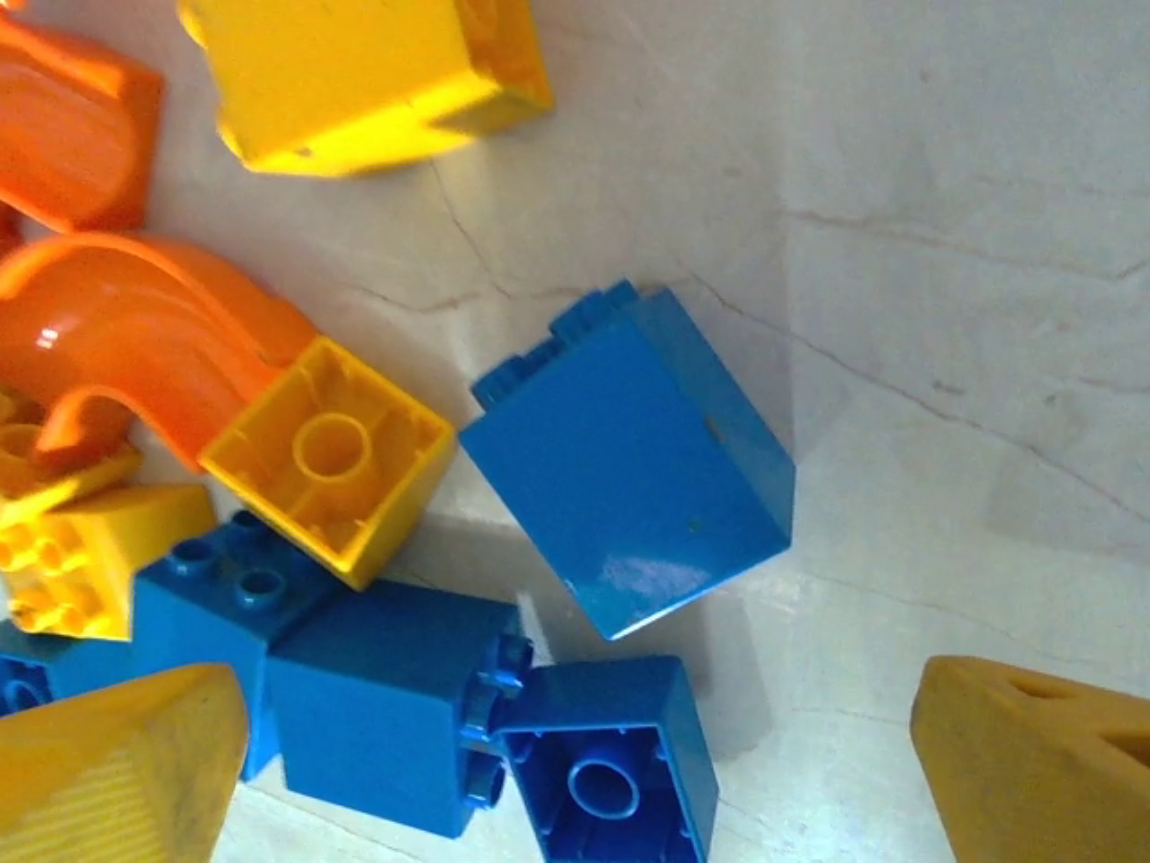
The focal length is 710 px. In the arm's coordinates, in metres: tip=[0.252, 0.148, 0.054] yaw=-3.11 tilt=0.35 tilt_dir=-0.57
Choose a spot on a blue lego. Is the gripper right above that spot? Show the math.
Blue lego: pixel (624, 448)
Where the gripper would land: (605, 642)
Gap right in the picture ≈ 0.003 m
Gap up in the picture ≈ 0.031 m
Picture right, in the arm's axes = (cos(yaw), sin(yaw)) = (cos(-3.11), sin(-3.11)) = (-1.000, -0.032)
Picture up, in the arm's axes = (-sin(yaw), cos(yaw)) = (0.032, -1.000)
Move = gap right * picture right + gap up * picture up = 0.003 * (-1.000, -0.032) + 0.031 * (0.032, -1.000) = (-0.002, -0.031) m
Goal = tip + move = (0.252, 0.148) + (-0.002, -0.031) = (0.250, 0.117) m
Distance to move = sqrt((-0.002)^2 + (-0.031)^2) = 0.031 m
Lined up (within 0.02 m)? 0.031 >= 0.02, so no
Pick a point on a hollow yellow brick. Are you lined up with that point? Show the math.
Hollow yellow brick: pixel (333, 88)
Where the gripper would land: (605, 642)
Gap right in the picture ≈ -0.037 m
Gap up in the picture ≈ 0.078 m
Picture right, in the arm's axes = (cos(yaw), sin(yaw)) = (cos(-3.11), sin(-3.11)) = (-1.000, -0.032)
Picture up, in the arm's axes = (-sin(yaw), cos(yaw)) = (0.032, -1.000)
Move = gap right * picture right + gap up * picture up = -0.037 * (-1.000, -0.032) + 0.078 * (0.032, -1.000) = (0.039, -0.077) m
Goal = tip + move = (0.252, 0.148) + (0.039, -0.077) = (0.291, 0.071) m
Distance to move = sqrt(0.039^2 + (-0.077)^2) = 0.086 m
Lined up (within 0.02 m)? 0.086 >= 0.02, so no
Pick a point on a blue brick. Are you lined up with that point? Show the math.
Blue brick: pixel (604, 745)
Where the gripper would land: (605, 642)
Gap right in the picture ≈ -0.003 m
Gap up in the picture ≈ -0.028 m
Picture right, in the arm's axes = (cos(yaw), sin(yaw)) = (cos(-3.11), sin(-3.11)) = (-1.000, -0.032)
Picture up, in the arm's axes = (-sin(yaw), cos(yaw)) = (0.032, -1.000)
Move = gap right * picture right + gap up * picture up = -0.003 * (-1.000, -0.032) + (-0.028) * (0.032, -1.000) = (0.002, 0.028) m
Goal = tip + move = (0.252, 0.148) + (0.002, 0.028) = (0.254, 0.176) m
Distance to move = sqrt(0.002^2 + 0.028^2) = 0.028 m
Lined up (within 0.02 m)? 0.028 >= 0.02, so no
